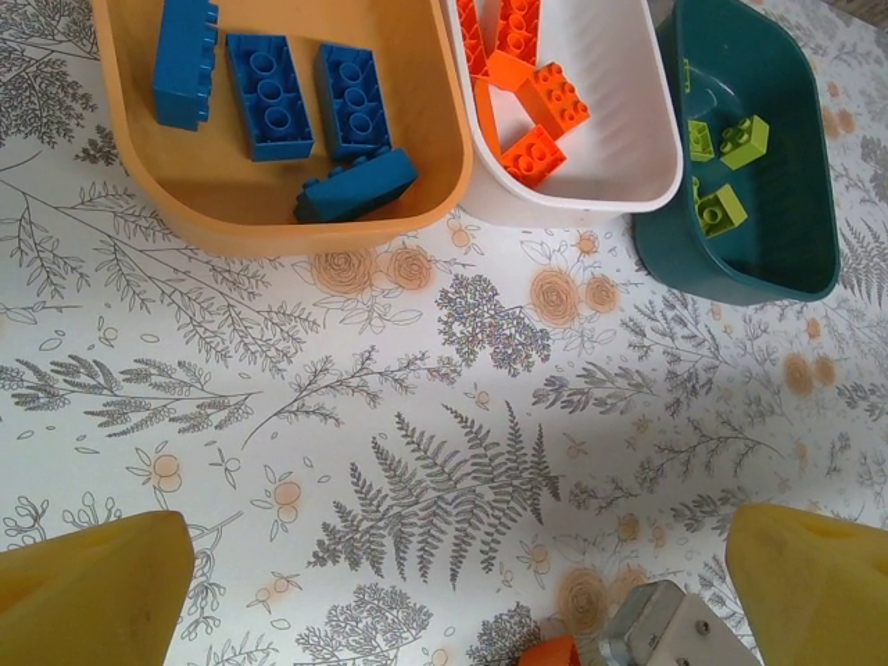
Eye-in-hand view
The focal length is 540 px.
The physical length of the blue brick at pixel (x=264, y=72) comes to roughly seven centimetres.
Edge to edge, the blue brick at pixel (x=264, y=72) spans three centimetres.
In the depth comparison of the floral table cover and the orange brick at pixel (x=547, y=96), the closer one is the floral table cover.
The estimated width of the orange brick at pixel (x=547, y=96) is four centimetres.
In this image, the depth of the blue brick at pixel (x=264, y=72) is roughly twenty-eight centimetres.
